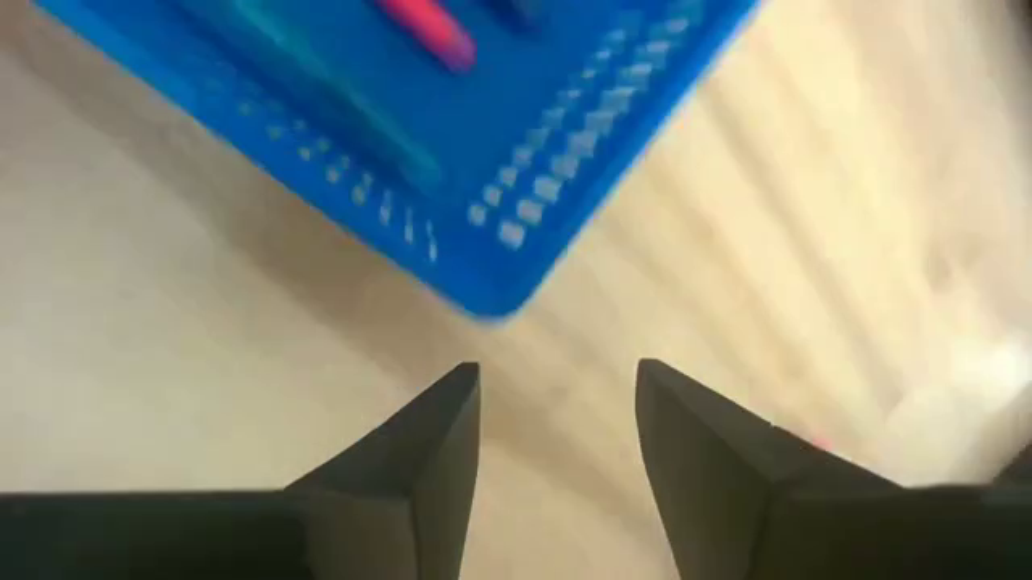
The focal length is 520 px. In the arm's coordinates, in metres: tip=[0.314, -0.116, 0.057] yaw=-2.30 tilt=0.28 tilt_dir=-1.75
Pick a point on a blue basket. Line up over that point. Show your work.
Blue basket: pixel (574, 110)
Where the gripper would land: (491, 304)
Error right in the image: about 0.021 m
Error up in the image: about 0.062 m
Image right, in the arm's axes = (cos(yaw), sin(yaw)) = (cos(-2.30), sin(-2.30)) = (-0.666, -0.746)
Image up, in the arm's axes = (-sin(yaw), cos(yaw)) = (0.746, -0.666)
Move = error right * image right + error up * image up = 0.021 * (-0.666, -0.746) + 0.062 * (0.746, -0.666) = (0.032, -0.057) m
Goal = tip + move = (0.314, -0.116) + (0.032, -0.057) = (0.346, -0.173) m
Distance to move = sqrt(0.032^2 + (-0.057)^2) = 0.065 m
Lined up already (within 0.02 m)? 0.065 >= 0.02, so no
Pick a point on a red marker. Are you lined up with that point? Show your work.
Red marker: pixel (431, 33)
Where the gripper would land: (491, 304)
Error right in the image: about -0.019 m
Error up in the image: about 0.082 m
Image right, in the arm's axes = (cos(yaw), sin(yaw)) = (cos(-2.30), sin(-2.30)) = (-0.666, -0.746)
Image up, in the arm's axes = (-sin(yaw), cos(yaw)) = (0.746, -0.666)
Move = error right * image right + error up * image up = -0.019 * (-0.666, -0.746) + 0.082 * (0.746, -0.666) = (0.074, -0.040) m
Goal = tip + move = (0.314, -0.116) + (0.074, -0.040) = (0.388, -0.156) m
Distance to move = sqrt(0.074^2 + (-0.040)^2) = 0.084 m
Lined up (within 0.02 m)? 0.084 >= 0.02, so no
